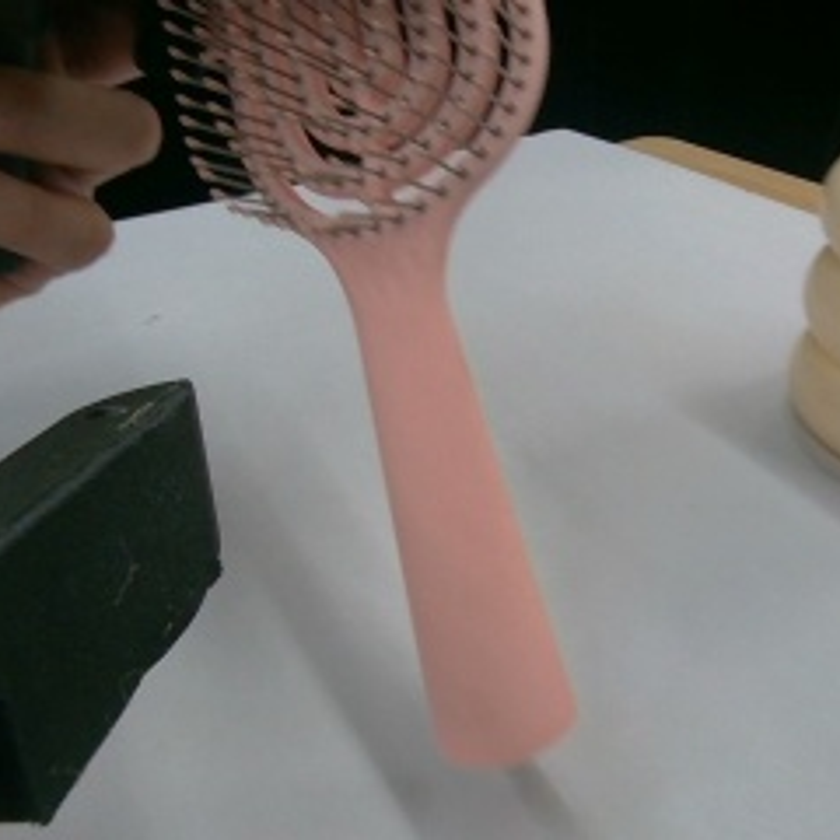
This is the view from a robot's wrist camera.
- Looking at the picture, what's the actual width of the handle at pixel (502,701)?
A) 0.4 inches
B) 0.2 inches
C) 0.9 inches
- C
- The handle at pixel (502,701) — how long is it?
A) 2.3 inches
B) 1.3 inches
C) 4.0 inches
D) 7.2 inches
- C
